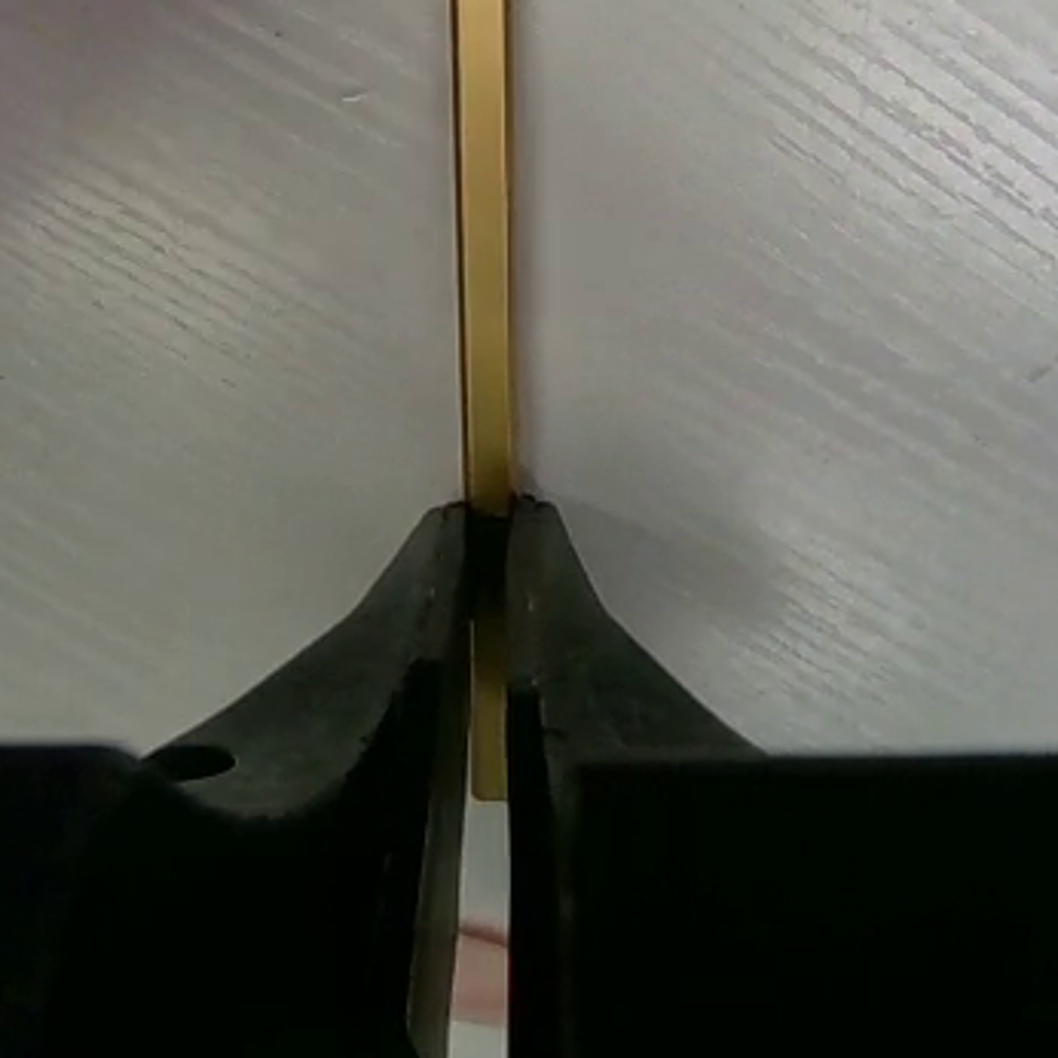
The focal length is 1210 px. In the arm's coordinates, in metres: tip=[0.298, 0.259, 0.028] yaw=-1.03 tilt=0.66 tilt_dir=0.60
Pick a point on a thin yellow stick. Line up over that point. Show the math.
Thin yellow stick: pixel (484, 90)
Where the gripper would land: (495, 532)
Error right in the image ≈ 0.000 m
Error up in the image ≈ 0.052 m
Image right, in the arm's axes = (cos(yaw), sin(yaw)) = (cos(-1.03), sin(-1.03)) = (0.515, -0.857)
Image up, in the arm's axes = (-sin(yaw), cos(yaw)) = (0.857, 0.515)
Move = error right × image right + error up × image up = 0.000 × (0.515, -0.857) + 0.052 × (0.857, 0.515) = (0.045, 0.027) m
Goal = tip + move = (0.298, 0.259) + (0.045, 0.027) = (0.343, 0.286) m
Length of the move = √(0.045² + 0.027²) = 0.052 m
Already lined up (within 0.02 m)? 0.052 ≥ 0.02, so no
